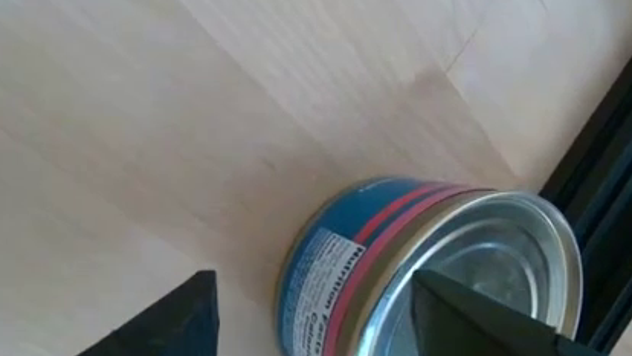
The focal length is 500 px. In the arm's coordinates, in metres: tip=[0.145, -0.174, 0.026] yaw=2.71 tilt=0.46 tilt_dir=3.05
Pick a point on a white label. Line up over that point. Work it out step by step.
White label: pixel (338, 252)
Where the gripper would land: (243, 254)
Gap right in the image: about 0.019 m
Gap up in the image: about 0.003 m
Image right, in the arm's axes = (cos(yaw), sin(yaw)) = (cos(2.71), sin(2.71)) = (-0.908, 0.418)
Image up, in the arm's axes = (-sin(yaw), cos(yaw)) = (-0.418, -0.908)
Move = gap right * image right + gap up * image up = 0.019 * (-0.908, 0.418) + 0.003 * (-0.418, -0.908) = (-0.019, 0.005) m
New position = tip + move = (0.145, -0.174) + (-0.019, 0.005) = (0.126, -0.169) m
Length of the move = sqrt((-0.019)^2 + 0.005^2) = 0.01965 m
Lined up before the move (within 0.02 m)? 0.01965 < 0.02, so yes
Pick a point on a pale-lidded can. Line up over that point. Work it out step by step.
Pale-lidded can: pixel (399, 226)
Where the gripper would land: (243, 254)
Gap right in the image: about 0.030 m
Gap up in the image: about 0.013 m
Image right, in the arm's axes = (cos(yaw), sin(yaw)) = (cos(2.71), sin(2.71)) = (-0.908, 0.418)
Image up, in the arm's axes = (-sin(yaw), cos(yaw)) = (-0.418, -0.908)
Move = gap right * image right + gap up * image up = 0.030 * (-0.908, 0.418) + 0.013 * (-0.418, -0.908) = (-0.033, 0.001) m
New position = tip + move = (0.145, -0.174) + (-0.033, 0.001) = (0.112, -0.173) m
Length of the move = sqrt((-0.033)^2 + 0.001^2) = 0.033 m
Lined up before the move (within 0.02 m)? 0.033 >= 0.02, so no
